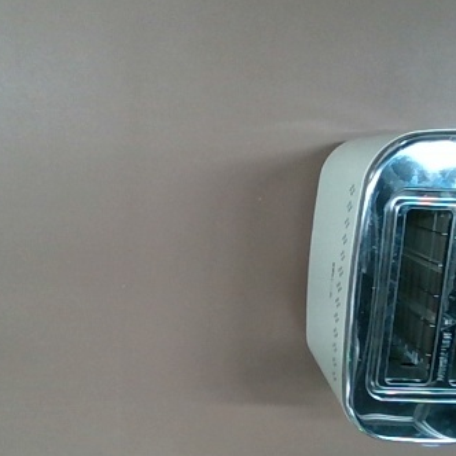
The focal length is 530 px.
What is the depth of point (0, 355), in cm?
59.9
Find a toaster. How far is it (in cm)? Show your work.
Pixel: (434, 241)
Endpoints: (413, 442), (446, 130)
Size in pixels = √((446 − 413)² + (442 − 130)²) = 314 px
Actual size ≈ 24.5 cm
Distance from the camera = focal length × actual size ÷ size in pixels = 530 × 24.5 ÷ 314 = 41.4 cm
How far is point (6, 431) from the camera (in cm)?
62.2
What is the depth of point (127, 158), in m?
0.552
